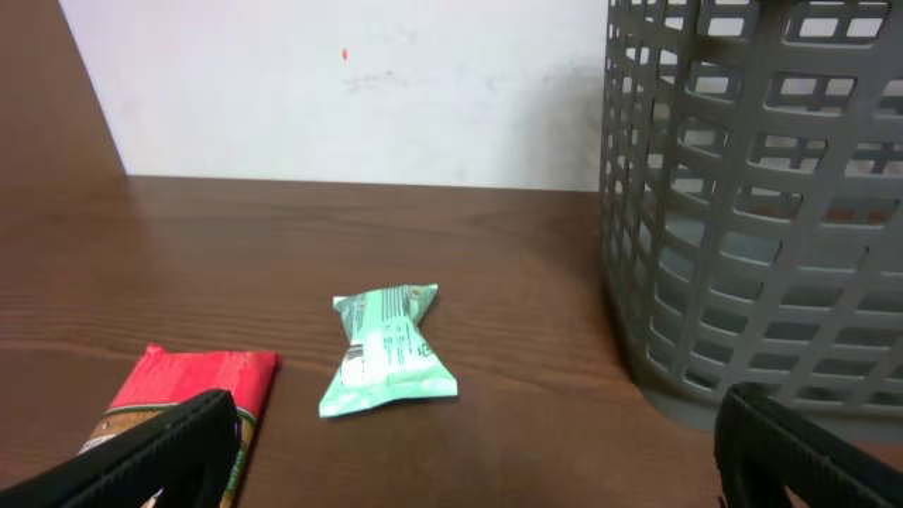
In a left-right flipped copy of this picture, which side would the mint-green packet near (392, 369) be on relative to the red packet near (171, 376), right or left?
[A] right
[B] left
B
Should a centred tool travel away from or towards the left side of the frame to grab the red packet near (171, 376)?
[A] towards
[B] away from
A
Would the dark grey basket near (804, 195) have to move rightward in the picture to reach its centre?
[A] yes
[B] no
B
